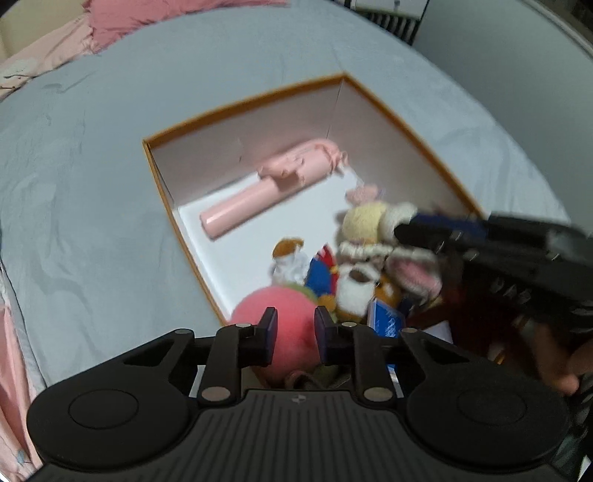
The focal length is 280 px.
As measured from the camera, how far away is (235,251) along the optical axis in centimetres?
27.2

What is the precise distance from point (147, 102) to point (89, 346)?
0.39 m

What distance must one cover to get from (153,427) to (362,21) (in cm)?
104.4

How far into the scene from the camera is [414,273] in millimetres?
188

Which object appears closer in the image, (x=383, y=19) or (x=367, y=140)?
(x=367, y=140)

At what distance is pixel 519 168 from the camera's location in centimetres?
41.8

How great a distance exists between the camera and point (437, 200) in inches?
9.03

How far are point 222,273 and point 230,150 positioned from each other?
0.403 feet

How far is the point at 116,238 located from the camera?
26.9 centimetres

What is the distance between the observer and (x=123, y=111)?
366 millimetres

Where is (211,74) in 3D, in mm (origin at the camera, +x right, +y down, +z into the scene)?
(-158, -318, 423)

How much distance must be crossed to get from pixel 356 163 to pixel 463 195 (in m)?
0.14

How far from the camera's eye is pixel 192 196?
28.6 centimetres

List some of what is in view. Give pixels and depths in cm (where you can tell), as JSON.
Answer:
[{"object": "grey-blue bed", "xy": [93, 167], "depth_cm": 31.0}, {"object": "pink selfie stick", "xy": [267, 191], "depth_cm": 28.1}, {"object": "blue card", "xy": [386, 319]}, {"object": "fluffy pink ball", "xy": [285, 326]}, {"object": "orange-rimmed box", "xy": [237, 108], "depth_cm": 22.8}]

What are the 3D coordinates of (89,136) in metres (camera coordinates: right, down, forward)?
(-0.342, -0.183, 0.336)

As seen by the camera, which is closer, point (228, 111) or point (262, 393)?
point (262, 393)

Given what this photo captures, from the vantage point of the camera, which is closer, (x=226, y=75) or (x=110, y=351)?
(x=110, y=351)

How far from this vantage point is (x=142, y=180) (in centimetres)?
30.6
